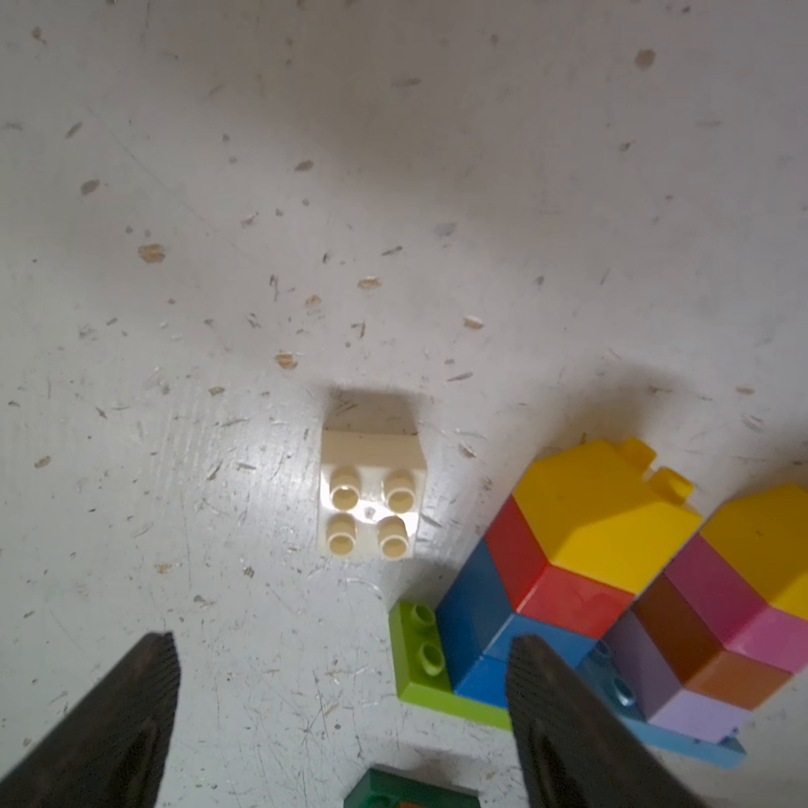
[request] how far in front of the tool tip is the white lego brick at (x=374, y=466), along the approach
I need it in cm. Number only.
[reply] 4
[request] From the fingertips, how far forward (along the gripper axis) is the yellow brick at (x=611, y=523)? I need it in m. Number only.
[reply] 0.03
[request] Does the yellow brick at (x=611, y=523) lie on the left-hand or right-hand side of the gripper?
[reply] right
